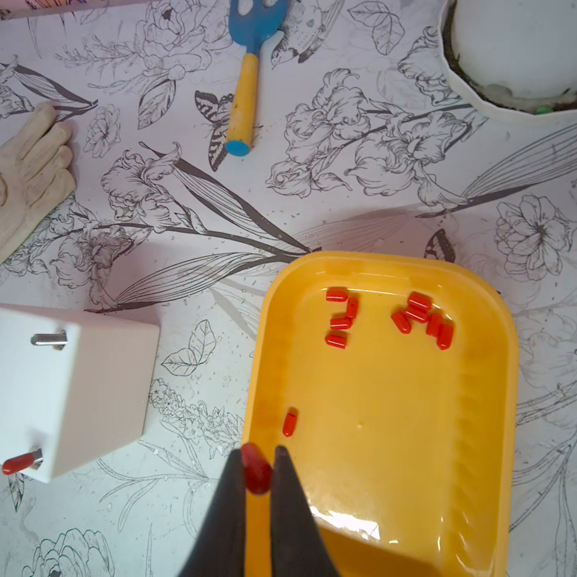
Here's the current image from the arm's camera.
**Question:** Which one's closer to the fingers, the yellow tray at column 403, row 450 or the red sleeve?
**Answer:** The red sleeve.

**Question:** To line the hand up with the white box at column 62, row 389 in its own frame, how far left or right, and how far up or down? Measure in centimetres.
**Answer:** Left by 14.2 cm and down by 8.3 cm.

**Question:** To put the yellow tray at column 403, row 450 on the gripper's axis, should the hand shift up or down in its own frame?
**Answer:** Down.

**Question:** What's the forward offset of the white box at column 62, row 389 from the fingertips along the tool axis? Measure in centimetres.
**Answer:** 11.6 cm.

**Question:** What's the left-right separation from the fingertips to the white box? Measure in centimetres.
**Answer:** Left by 14.2 cm.

